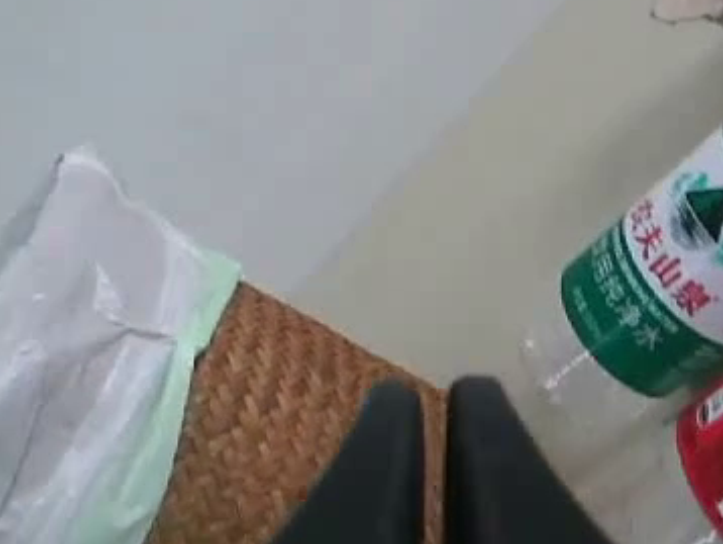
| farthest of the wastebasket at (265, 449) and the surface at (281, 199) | surface at (281, 199) |
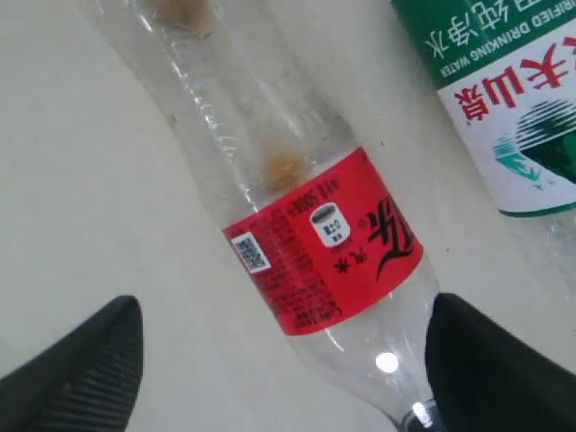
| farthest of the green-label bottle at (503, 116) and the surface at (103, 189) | surface at (103, 189) |
